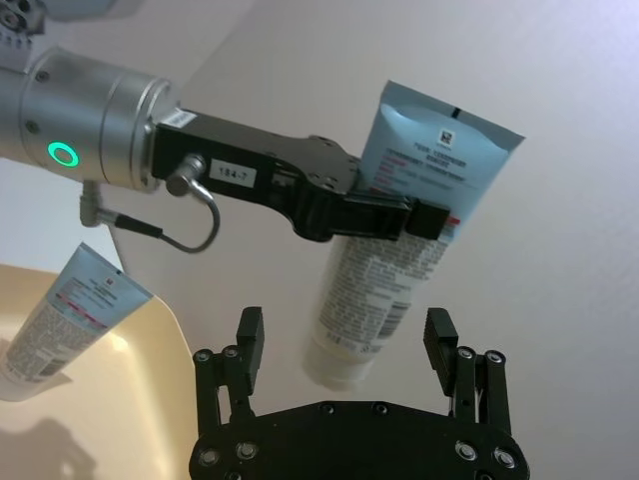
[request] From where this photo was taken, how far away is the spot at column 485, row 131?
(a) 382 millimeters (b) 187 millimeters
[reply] b
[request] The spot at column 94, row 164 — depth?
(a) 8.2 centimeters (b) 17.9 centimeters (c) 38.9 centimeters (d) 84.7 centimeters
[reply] b
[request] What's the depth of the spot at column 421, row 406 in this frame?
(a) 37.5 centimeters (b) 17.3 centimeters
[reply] a
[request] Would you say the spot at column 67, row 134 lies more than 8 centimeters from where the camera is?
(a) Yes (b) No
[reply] a
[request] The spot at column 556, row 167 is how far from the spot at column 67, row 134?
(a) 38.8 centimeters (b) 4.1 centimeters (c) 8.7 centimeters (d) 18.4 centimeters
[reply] a
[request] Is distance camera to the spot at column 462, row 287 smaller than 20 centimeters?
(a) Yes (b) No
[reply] b
